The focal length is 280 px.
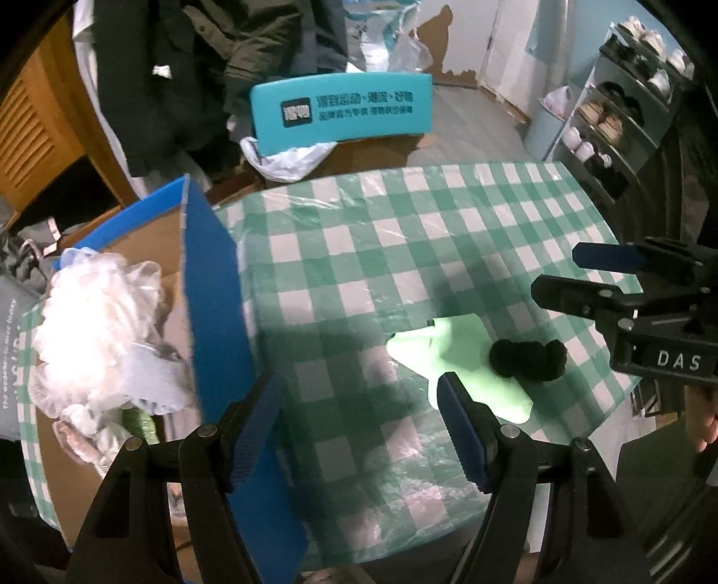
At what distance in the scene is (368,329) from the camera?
25.9 cm

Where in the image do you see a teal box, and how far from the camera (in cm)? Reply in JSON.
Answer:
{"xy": [341, 110], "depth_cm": 40.2}

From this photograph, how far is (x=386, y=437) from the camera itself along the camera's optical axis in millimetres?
216

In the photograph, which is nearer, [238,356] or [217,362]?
[217,362]

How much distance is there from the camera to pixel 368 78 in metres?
0.37

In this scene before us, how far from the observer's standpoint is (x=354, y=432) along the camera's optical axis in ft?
0.70

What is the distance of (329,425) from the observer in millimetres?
213

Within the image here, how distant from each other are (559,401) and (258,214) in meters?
0.40

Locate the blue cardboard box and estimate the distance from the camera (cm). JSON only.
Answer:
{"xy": [216, 288], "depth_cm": 18.5}

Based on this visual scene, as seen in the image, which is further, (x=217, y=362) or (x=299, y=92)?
(x=299, y=92)

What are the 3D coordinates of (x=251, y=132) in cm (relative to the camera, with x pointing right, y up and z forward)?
(-21.9, 35.1, 45.7)

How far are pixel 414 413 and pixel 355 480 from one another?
3.12 inches

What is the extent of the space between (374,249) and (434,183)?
136 mm

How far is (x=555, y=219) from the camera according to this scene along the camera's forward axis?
0.34 meters

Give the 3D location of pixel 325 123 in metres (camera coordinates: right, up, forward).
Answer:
(-0.058, 0.319, 0.412)

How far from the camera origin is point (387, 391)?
0.773 ft

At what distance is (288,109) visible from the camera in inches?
14.69

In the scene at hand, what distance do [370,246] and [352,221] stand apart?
0.04 meters

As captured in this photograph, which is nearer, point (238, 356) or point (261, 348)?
point (238, 356)

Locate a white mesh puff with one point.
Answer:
[94,315]
